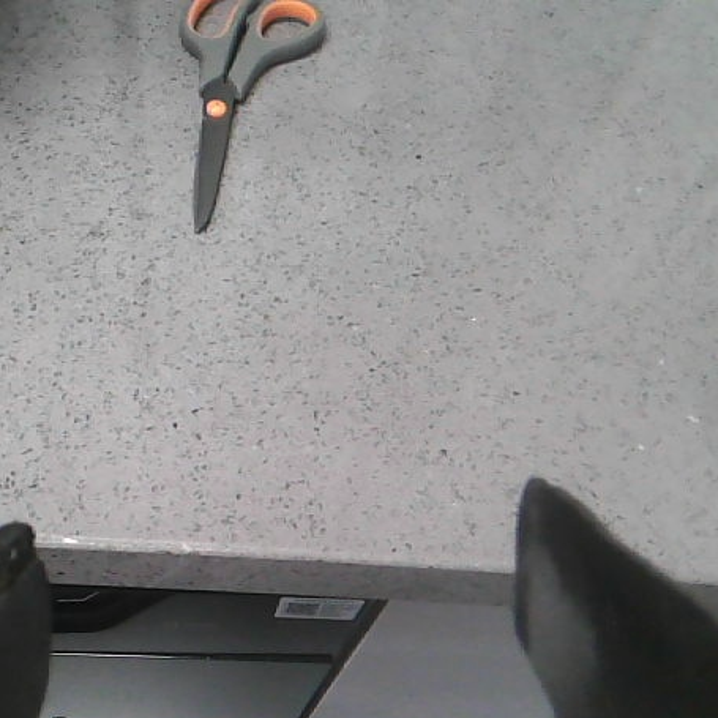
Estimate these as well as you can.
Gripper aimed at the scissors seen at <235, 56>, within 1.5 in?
Nope.
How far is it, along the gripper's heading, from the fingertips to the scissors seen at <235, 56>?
About 35.5 cm.
